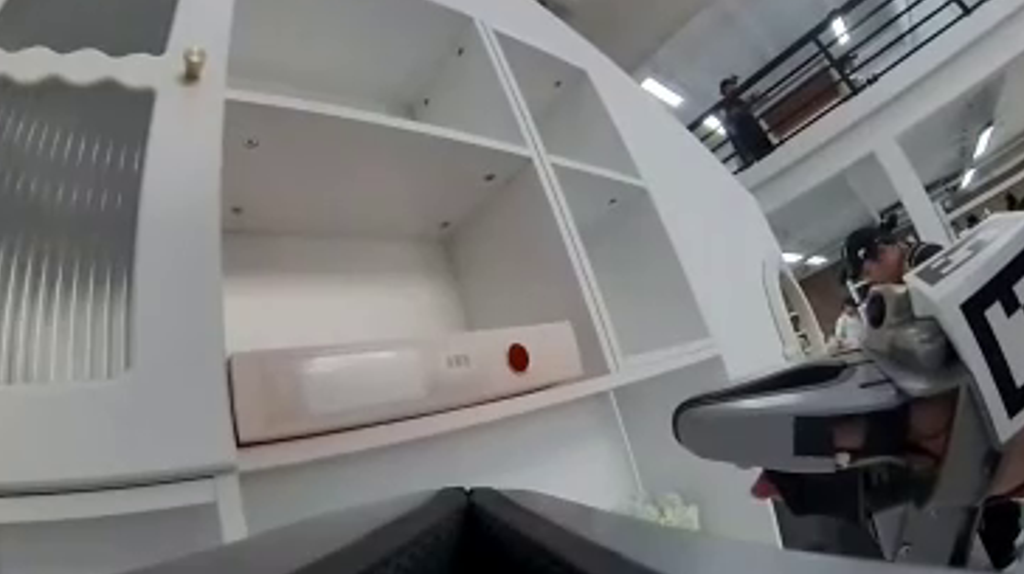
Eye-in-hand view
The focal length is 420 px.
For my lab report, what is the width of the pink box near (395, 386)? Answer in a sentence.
From the image, the width of the pink box near (395, 386) is estimated at 5.5 centimetres.
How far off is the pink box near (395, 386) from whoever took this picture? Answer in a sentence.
From the viewpoint of this photo, the pink box near (395, 386) is 29.5 centimetres away.
